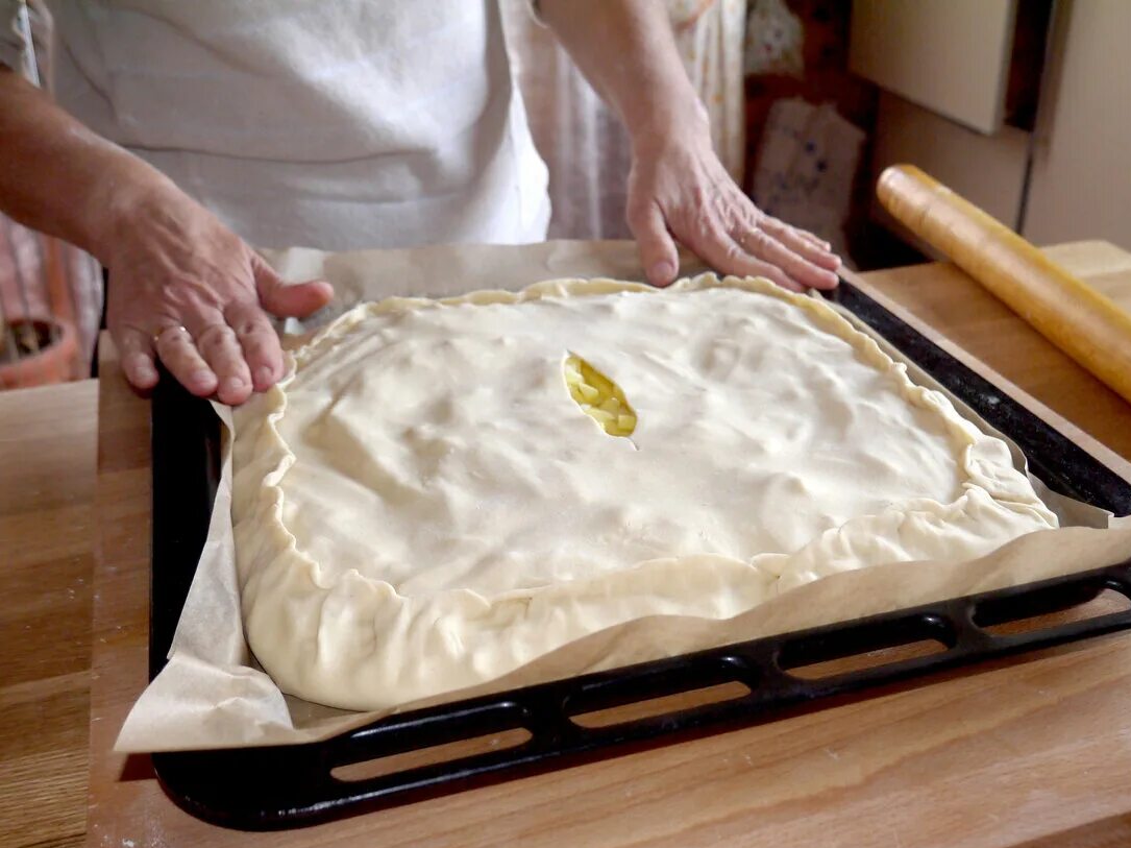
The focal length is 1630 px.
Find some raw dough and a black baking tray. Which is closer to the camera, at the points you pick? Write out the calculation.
Raw dough: at (570, 513), depth ≈ 74.1 cm
Black baking tray: at (750, 665), depth ≈ 66.9 cm
Compare the depths: 66.9 < 74.1
Answer: black baking tray
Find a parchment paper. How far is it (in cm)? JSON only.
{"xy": [265, 715], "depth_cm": 65.3}
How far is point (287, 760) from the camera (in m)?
0.637
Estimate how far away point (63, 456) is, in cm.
90.9
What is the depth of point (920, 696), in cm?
68.6
